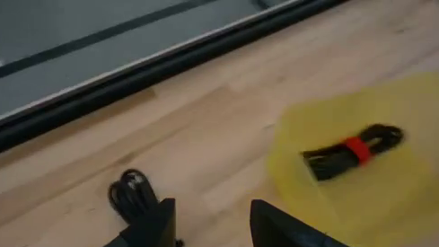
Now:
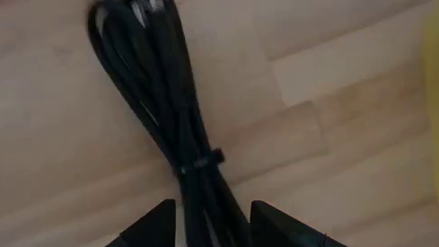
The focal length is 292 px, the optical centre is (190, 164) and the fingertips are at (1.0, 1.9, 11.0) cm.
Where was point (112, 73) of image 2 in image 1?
[120, 211]
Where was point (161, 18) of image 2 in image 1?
[142, 184]
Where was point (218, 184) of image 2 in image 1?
out of view
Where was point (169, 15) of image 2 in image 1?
[145, 183]
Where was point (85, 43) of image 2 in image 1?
[107, 205]
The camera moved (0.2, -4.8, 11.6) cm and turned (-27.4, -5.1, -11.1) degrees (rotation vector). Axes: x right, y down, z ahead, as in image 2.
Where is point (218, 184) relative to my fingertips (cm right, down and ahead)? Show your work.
In image 1: out of view, so can't triangulate
Depth ≈ 12.2 cm
Right of the camera = (x - centre x) * depth / focal length = (218 - 190) * 12.2 / 292 = 1.2 cm
Down from the camera = (y - centre y) * depth / focal length = (184 - 164) * 12.2 / 292 = 0.8 cm
From the fingertips = (right, down, depth) - fingertips = (1.2, 0.8, 12.2) - (1.0, 1.9, 11.0) = (0.2, -1.1, 1.2) cm
Between the fingers? no
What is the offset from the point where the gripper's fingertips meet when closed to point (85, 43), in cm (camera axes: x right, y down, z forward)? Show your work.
In image 1: (107, 205)
Lens distortion: small
With the camera's turn undone = (107, 205) rotated by (27.4, 5.1, 11.1) degrees = (138, 47)
Parallax in x = 138 - 85 = 53 px
Pixels from centre = 138 - 190 = -52 px
Depth = (focal length * move right - pixels from centre * move ahead) / parallax = (292 * 0.2 - (-52) * 11.6) / 53 = (58.4 - (-603.2)) / 53 = 661.6 / 53 = 12.5 cm
Right of the camera = (x - centre x) * depth / focal length = (85 - 190) * 12.5 / 292 = -4.5 cm
Down from the camera = (y - centre y) * depth / focal length = (43 - 164) * 12.5 / 292 = -5.2 cm
From the fingertips = (right, down, depth) - fingertips = (-4.5, -5.2, 12.5) - (1.0, 1.9, 11.0) = (-5.5, -7.1, 1.5) cm
Between the fingers? no
